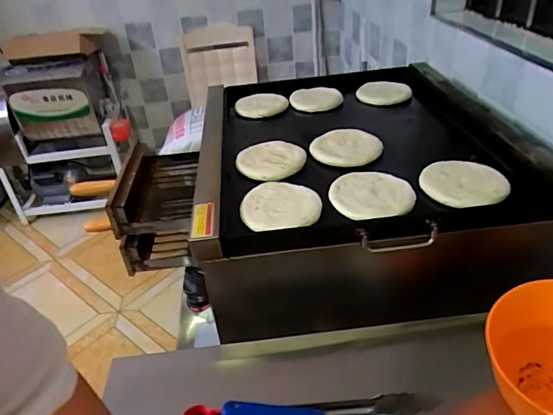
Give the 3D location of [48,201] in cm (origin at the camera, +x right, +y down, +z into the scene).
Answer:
(-116.2, -2.9, 214.3)

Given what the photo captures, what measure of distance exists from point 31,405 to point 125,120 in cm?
202.6

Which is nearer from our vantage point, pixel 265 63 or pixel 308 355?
pixel 308 355

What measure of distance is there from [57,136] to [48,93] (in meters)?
0.246

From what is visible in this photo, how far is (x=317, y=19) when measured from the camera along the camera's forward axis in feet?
8.174

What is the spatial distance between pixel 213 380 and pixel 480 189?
0.503m

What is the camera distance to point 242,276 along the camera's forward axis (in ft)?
2.134

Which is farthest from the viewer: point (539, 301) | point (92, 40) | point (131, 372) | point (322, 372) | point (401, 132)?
point (92, 40)

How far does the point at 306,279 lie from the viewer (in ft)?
2.177

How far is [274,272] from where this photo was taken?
0.649m

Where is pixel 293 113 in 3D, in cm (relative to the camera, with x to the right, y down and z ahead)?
(4.0, -22.1, 100.9)

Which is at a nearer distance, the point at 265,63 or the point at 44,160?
the point at 44,160

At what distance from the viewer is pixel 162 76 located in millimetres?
2264

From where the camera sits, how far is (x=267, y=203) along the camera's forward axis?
0.691 metres

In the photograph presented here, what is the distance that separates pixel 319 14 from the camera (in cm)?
249.8

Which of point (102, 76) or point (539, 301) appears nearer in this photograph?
point (539, 301)

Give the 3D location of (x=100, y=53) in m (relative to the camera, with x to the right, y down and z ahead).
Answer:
(-0.866, -0.758, 2.086)

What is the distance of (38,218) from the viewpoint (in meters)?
2.137

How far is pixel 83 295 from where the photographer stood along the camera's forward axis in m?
1.733

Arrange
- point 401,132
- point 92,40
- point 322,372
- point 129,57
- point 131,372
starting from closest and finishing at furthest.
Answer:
1. point 131,372
2. point 322,372
3. point 401,132
4. point 92,40
5. point 129,57

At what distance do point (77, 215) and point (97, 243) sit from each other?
1.188ft

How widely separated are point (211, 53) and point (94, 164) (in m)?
0.844

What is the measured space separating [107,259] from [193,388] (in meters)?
1.353
